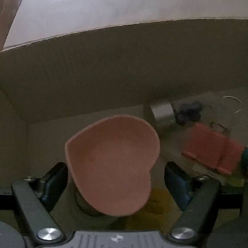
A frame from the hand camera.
Input: Ignore everything else; how wide is the pink heart-shaped dish at pixel <112, 165>, in centimeters? Just the number.
Output: 6.4
Input: Give an estimate of the distance between the open cardboard box at pixel <119, 62> and the pink heart-shaped dish at pixel <112, 165>. Measure in centimeters. Just the number.
Output: 8.8
Input: How far from the camera would you say the open cardboard box at pixel <119, 62> is, in centimeters? Just the number.
Output: 19.2
Input: Please tell me whether the pink heart-shaped dish at pixel <112, 165> or the silver cylinder at pixel <163, 115> is farther from the camera.
Output: silver cylinder
